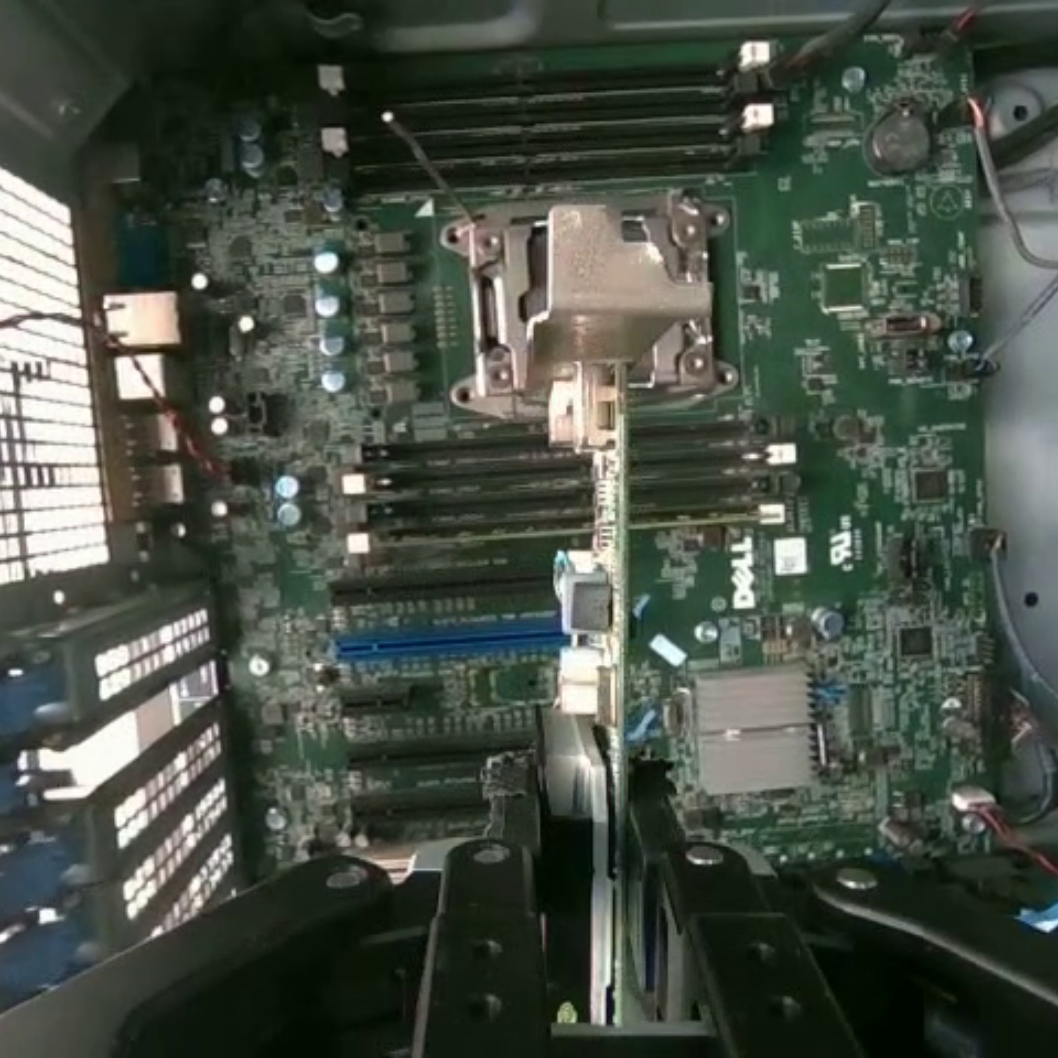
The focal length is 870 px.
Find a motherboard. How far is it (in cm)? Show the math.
Location: (362, 230)
Opposite edges: (216, 476), (982, 442)
Size in pixels = sqrt((982 - 216)^2 + (476 - 442)^2) = 767 px
True size: about 27.6 cm
Depth = focal length * true size / size in pixels = 870 * 27.6 / 767 = 31.3 cm
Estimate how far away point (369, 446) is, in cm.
30.2
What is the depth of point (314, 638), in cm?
31.8
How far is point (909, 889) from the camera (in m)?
0.099
